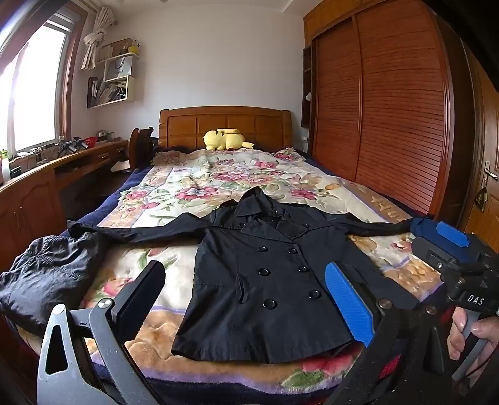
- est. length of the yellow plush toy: 367 millimeters
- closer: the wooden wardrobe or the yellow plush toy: the wooden wardrobe
